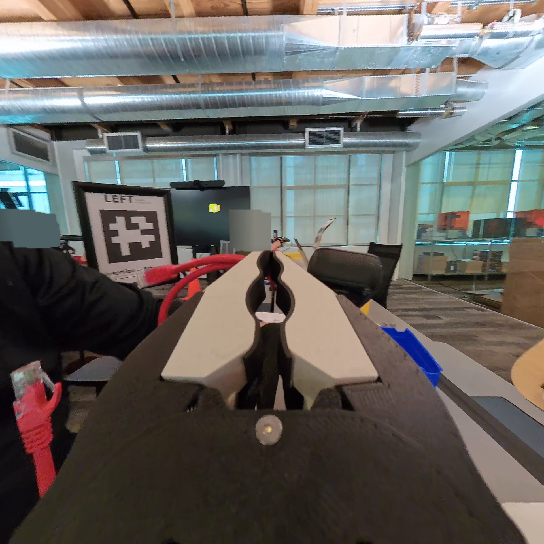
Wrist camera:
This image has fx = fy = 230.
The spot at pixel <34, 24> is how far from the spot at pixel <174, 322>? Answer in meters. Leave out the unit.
3.87

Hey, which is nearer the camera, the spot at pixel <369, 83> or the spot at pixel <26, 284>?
spot at pixel <26, 284>

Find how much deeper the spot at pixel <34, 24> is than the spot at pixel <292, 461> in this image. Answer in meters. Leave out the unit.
2.13

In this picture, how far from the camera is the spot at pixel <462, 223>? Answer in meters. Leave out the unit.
4.66

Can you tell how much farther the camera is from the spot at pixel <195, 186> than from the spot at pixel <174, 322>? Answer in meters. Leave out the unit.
3.63

